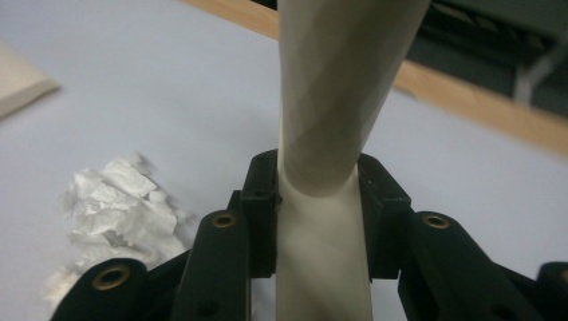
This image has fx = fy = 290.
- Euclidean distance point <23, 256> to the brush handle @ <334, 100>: 23.9 cm
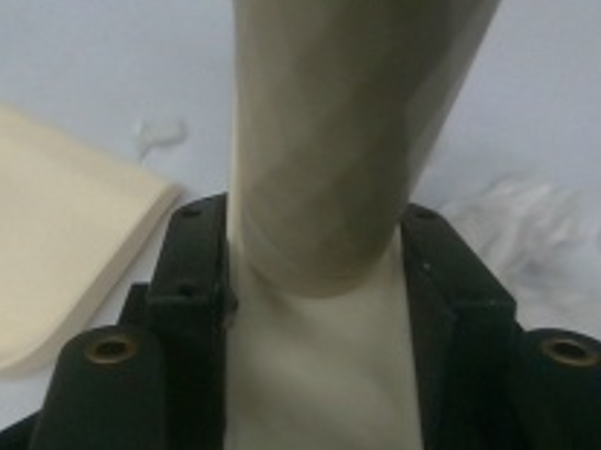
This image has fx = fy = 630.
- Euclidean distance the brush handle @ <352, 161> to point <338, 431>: 3.4 cm
